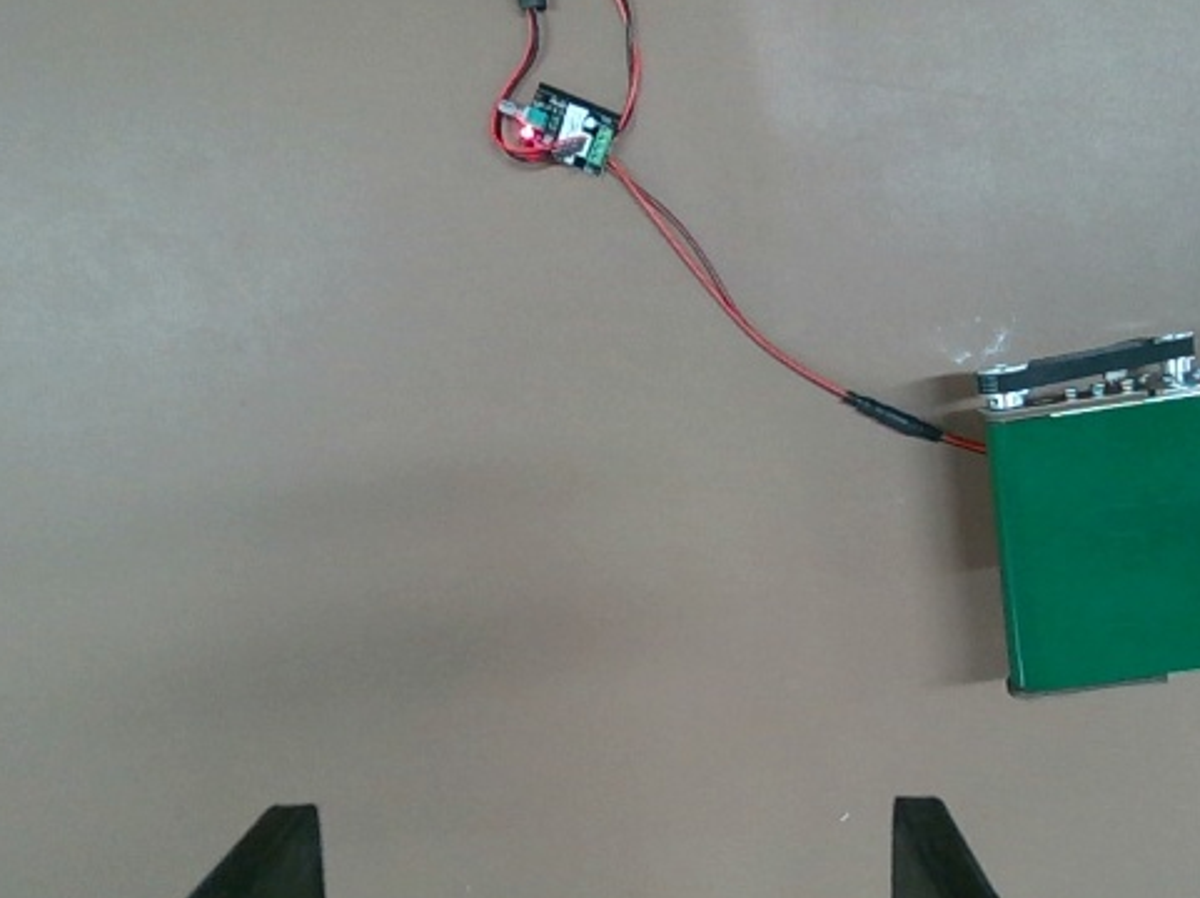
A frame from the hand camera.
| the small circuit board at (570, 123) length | 2.0 in |
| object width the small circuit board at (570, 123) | 1.4 in |
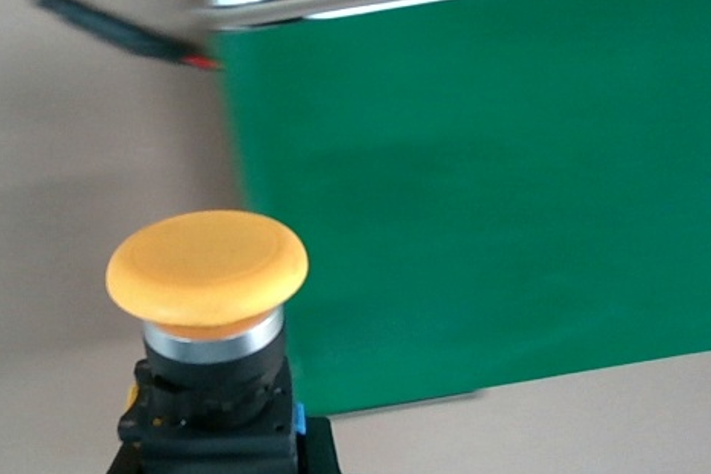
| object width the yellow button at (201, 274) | 1.5 in |
